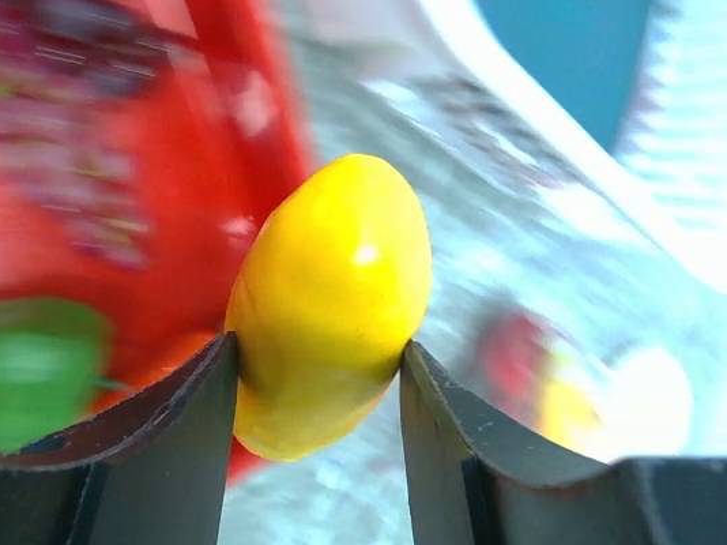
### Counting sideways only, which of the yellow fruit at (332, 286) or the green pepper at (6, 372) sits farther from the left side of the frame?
the yellow fruit

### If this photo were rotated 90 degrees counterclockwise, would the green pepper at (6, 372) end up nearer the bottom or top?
bottom

